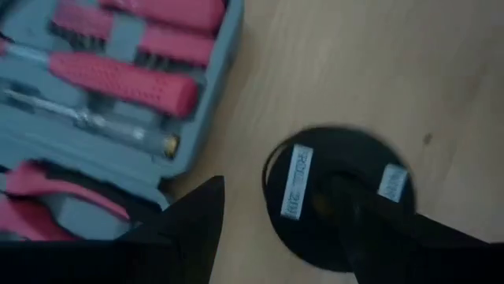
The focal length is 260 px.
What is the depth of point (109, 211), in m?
0.150
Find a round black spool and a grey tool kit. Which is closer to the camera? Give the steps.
Round black spool: pixel (352, 157), depth: about 13.2 cm
Grey tool kit: pixel (114, 73), depth: about 15.5 cm
Compare the depths: 13.2 < 15.5
Answer: round black spool
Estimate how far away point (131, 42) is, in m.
0.159
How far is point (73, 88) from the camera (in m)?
0.163
